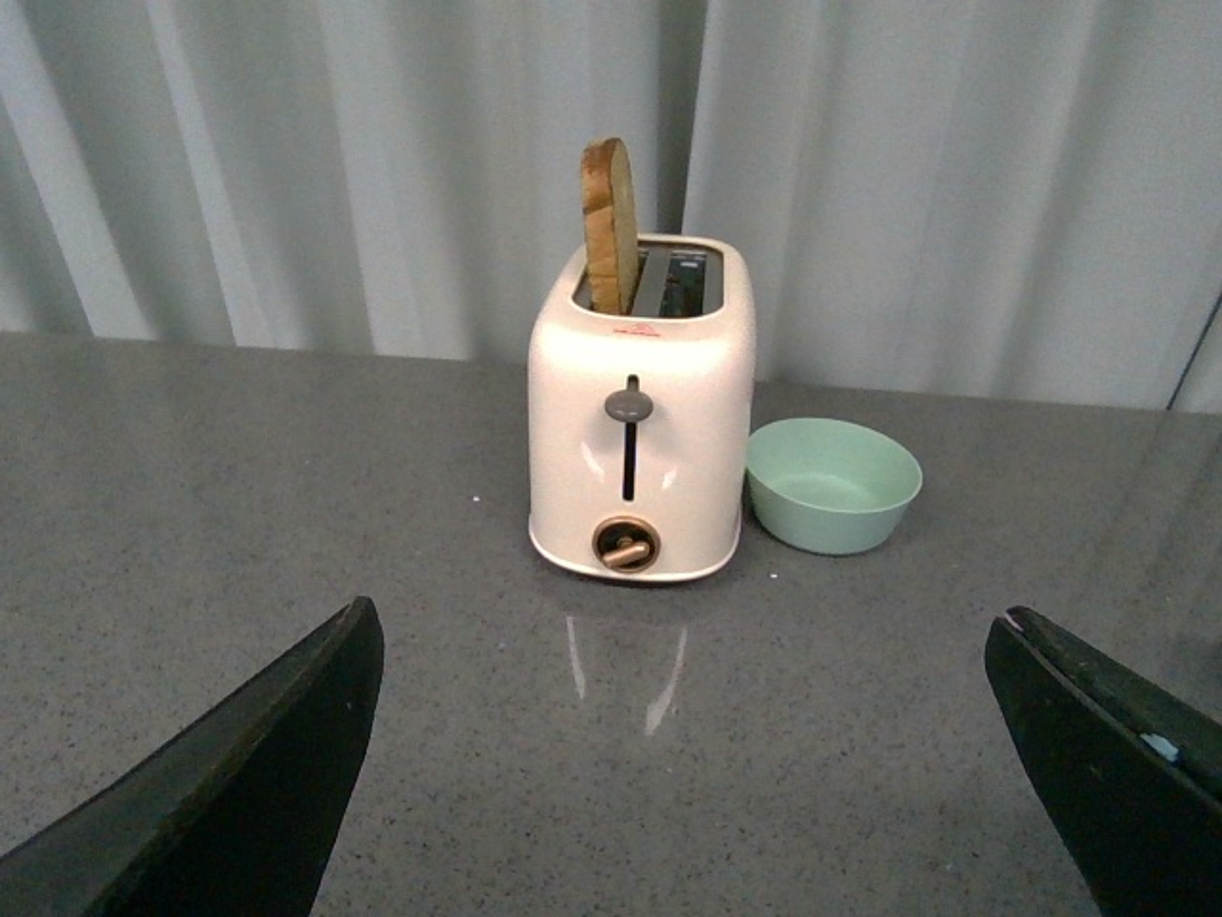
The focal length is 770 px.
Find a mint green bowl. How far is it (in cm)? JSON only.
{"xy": [833, 486], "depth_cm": 56.6}
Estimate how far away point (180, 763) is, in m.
0.069
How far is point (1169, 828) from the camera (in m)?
0.072
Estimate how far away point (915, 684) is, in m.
0.409
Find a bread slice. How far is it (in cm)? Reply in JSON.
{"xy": [608, 205], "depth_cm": 41.0}
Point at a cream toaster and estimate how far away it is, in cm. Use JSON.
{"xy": [638, 396], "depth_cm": 37.4}
